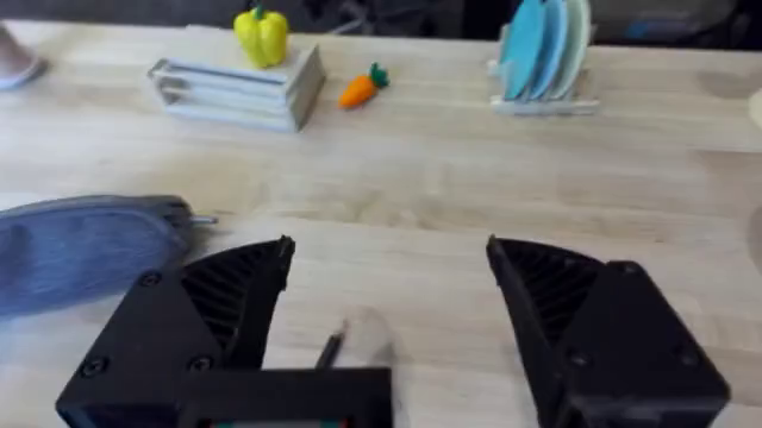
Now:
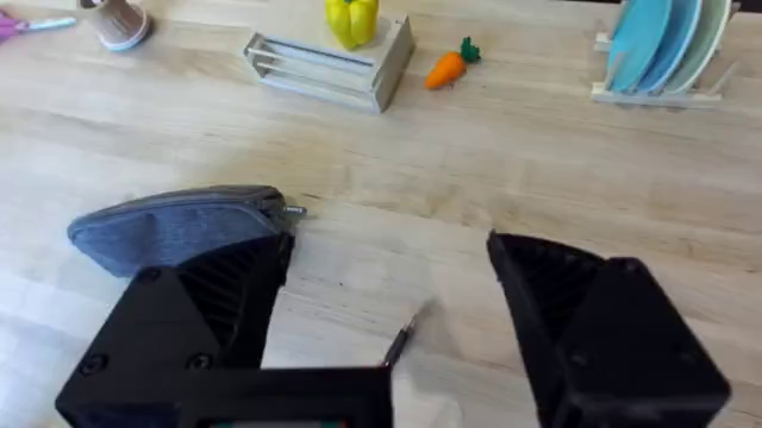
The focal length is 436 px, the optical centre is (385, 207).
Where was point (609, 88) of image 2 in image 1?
[505, 97]
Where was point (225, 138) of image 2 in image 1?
[124, 165]
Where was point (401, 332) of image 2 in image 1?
[332, 338]
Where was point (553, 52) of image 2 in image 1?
[453, 77]
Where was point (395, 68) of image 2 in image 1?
[309, 93]
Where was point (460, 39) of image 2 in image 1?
[368, 66]
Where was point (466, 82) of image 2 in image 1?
[377, 103]
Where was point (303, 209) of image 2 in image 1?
[213, 219]
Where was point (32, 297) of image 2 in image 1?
out of view
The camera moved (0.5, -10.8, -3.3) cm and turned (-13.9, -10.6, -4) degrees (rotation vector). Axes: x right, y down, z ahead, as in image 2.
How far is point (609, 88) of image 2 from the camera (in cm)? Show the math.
Same point in image 1: (505, 97)
Lens distortion: small
Corrected for the turn = (505, 97) rotated by (13.9, 10.6, 4) degrees = (629, -26)
Shift in y = -26 - 88 = -114 px
Pixels from centre = -26 - 207 = -233 px
Depth = (focal length * move down - pixels from centre * move ahead) / shift = (436 * (-10.8) - (-233) * (-3.3)) / (-114) = (-4708.8 - 768.9) / (-114) = -5477.7 / (-114) = 48.0 cm
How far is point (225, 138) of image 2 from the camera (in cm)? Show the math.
Same point in image 1: (124, 165)
Lens distortion: small
Corrected for the turn = (124, 165) rotated by (13.9, 10.6, 4) degrees = (220, 47)
Shift in y = 47 - 138 = -91 px
Pixels from centre = 47 - 207 = -160 px
Depth = (focal length * move down - pixels from centre * move ahead) / shift = (436 * (-10.8) - (-160) * (-3.3)) / (-91) = (-4708.8 - 528) / (-91) = -5236.8 / (-91) = 57.5 cm
